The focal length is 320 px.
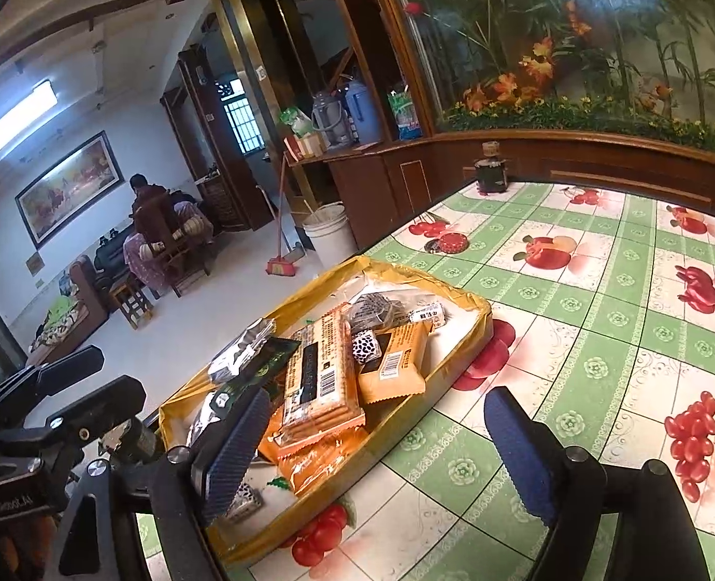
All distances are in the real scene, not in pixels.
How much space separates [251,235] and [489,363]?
12.023ft

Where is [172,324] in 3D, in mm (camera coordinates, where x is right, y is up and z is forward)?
(-1593, -277, 2404)

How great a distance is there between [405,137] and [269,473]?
1.52 metres

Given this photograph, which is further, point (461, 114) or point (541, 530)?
point (461, 114)

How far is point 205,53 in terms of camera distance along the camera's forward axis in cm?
262.6

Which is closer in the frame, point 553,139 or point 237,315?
point 553,139

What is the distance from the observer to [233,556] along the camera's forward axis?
0.14 metres

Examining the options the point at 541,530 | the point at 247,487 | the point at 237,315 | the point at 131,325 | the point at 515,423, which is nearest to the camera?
the point at 515,423

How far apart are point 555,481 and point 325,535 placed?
179mm

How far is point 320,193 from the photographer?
6.996 ft

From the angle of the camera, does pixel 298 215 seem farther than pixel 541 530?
Yes

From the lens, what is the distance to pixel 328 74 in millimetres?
1821

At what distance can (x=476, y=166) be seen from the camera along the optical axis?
52.8cm

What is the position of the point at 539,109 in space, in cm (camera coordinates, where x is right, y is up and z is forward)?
(68.2, 70.7, 92.9)

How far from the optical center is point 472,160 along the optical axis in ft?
4.06

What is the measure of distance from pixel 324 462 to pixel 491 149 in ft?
1.81

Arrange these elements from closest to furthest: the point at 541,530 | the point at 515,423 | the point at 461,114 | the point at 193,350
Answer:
the point at 515,423, the point at 541,530, the point at 461,114, the point at 193,350

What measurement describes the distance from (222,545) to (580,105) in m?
1.43

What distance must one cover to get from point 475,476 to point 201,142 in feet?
16.54

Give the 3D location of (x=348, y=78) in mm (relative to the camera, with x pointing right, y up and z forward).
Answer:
(-65, 1212, 1528)

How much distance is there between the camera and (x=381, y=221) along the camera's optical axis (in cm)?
167.8

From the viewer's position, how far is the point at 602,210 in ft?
1.24

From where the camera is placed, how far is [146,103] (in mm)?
3491
